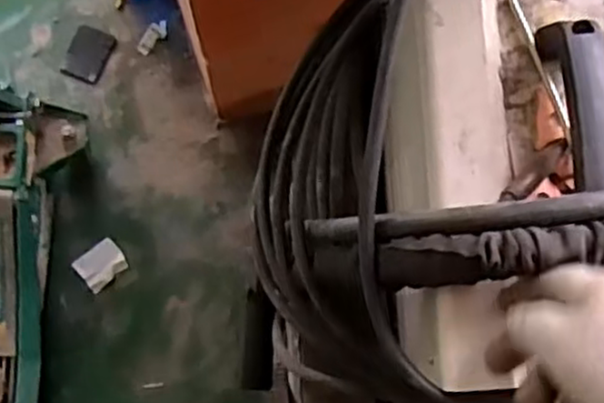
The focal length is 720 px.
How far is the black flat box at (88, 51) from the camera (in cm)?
137.7
